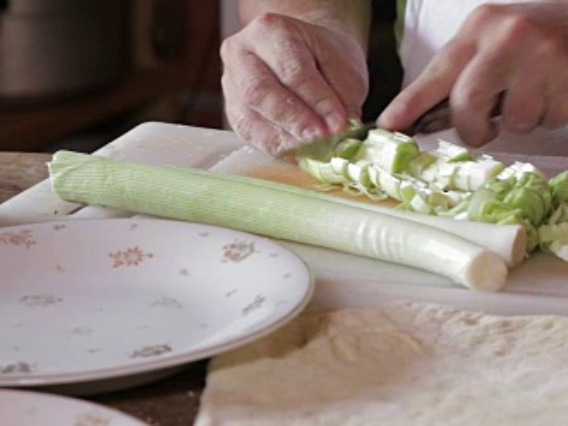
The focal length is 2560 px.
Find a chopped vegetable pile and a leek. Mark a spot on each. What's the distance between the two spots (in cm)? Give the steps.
Chopped vegetable pile: at (495, 191), depth ≈ 171.7 cm
Leek: at (271, 213), depth ≈ 169.7 cm
Gap in the image plane ≈ 14.8 cm
Depth gap = 171.7 - 169.7 = 2.0 cm
Total distance = sqrt(gap in the image plane^2 + depth gap^2) = sqrt(14.8^2 + 2.0^2) = 14.9 cm
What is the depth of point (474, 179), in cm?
176.9
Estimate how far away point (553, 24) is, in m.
1.838
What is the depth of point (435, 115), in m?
1.865
